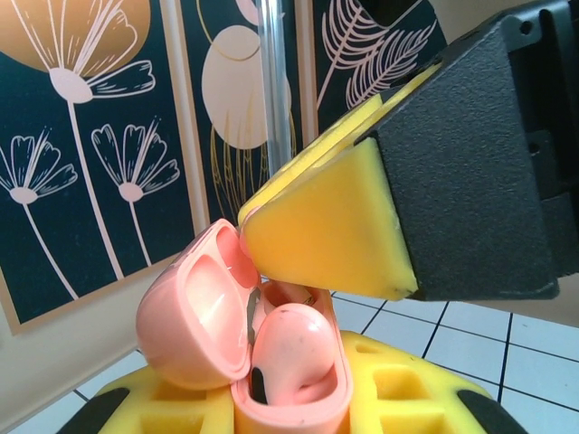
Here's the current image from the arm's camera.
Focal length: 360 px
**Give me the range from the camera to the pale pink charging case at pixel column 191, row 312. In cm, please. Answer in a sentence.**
Measured from the camera, the pale pink charging case at pixel column 191, row 312 is 5.6 cm away.

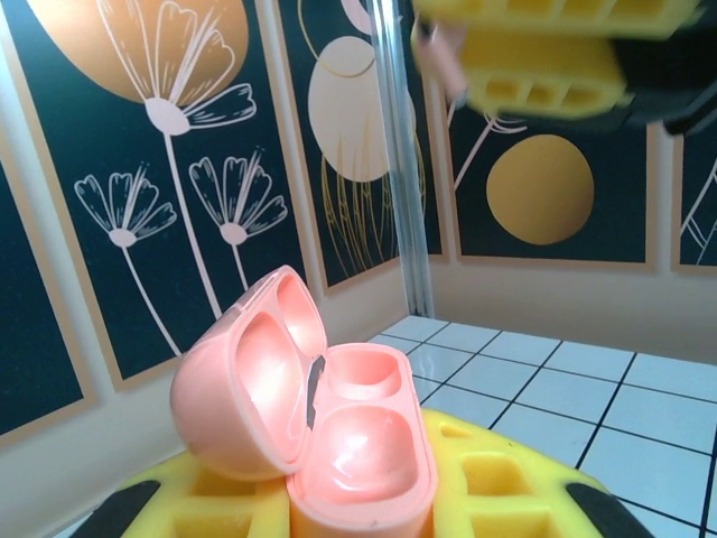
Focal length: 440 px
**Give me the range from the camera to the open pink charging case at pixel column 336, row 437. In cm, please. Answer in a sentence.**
Measured from the camera, the open pink charging case at pixel column 336, row 437 is 7.0 cm away.

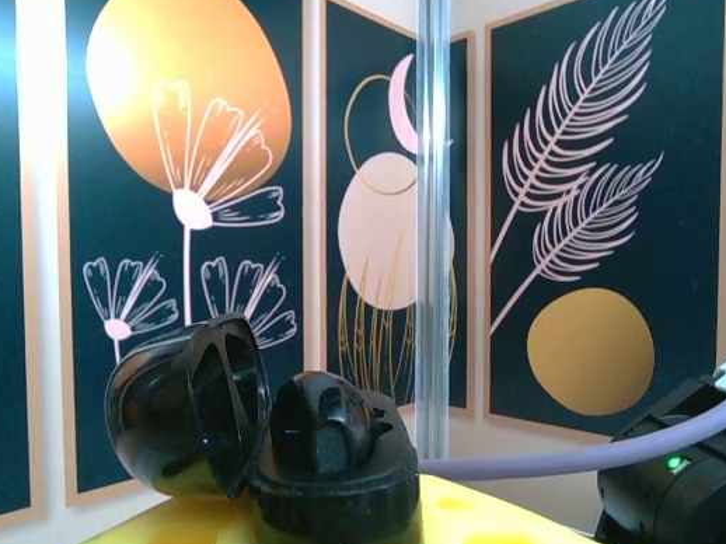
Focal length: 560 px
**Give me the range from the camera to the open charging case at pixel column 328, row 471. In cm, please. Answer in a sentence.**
Measured from the camera, the open charging case at pixel column 328, row 471 is 6.3 cm away.

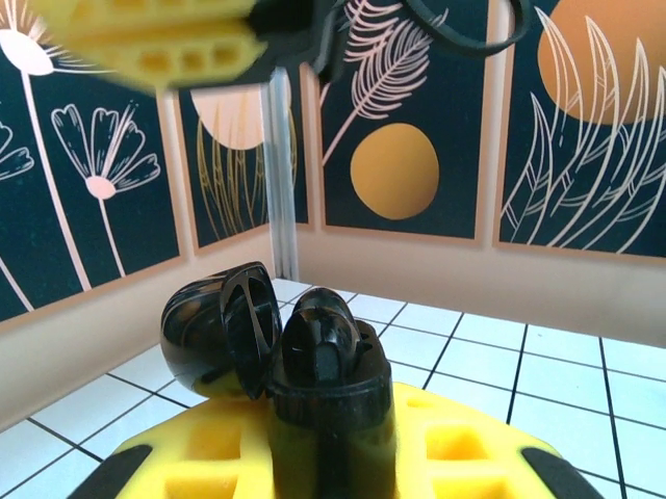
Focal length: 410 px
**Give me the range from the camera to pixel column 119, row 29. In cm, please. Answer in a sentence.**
Measured from the camera, pixel column 119, row 29 is 12.1 cm away.

